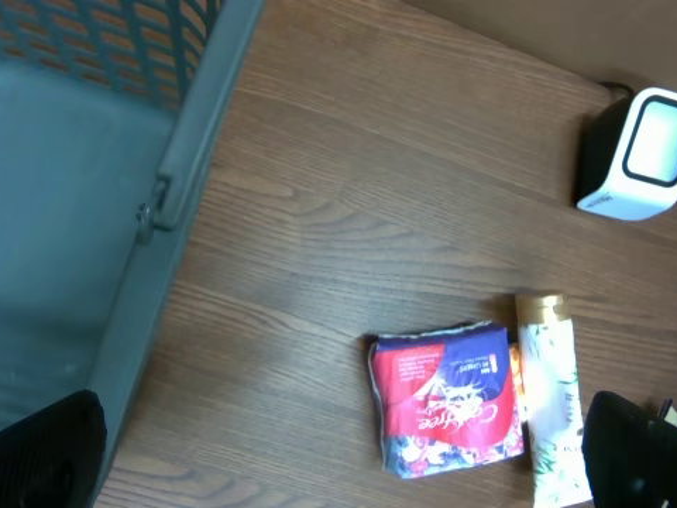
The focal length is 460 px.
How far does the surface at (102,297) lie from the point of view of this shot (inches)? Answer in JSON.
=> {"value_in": 16.7}
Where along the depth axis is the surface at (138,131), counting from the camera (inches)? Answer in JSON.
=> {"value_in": 17.7}
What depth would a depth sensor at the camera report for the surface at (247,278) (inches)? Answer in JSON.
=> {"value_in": 17.9}
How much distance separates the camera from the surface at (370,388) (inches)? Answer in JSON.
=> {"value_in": 18.2}
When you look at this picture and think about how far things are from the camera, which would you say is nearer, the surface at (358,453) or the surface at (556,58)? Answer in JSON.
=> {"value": "surface at (358,453)"}
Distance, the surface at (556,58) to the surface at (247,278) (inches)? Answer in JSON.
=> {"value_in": 17.5}
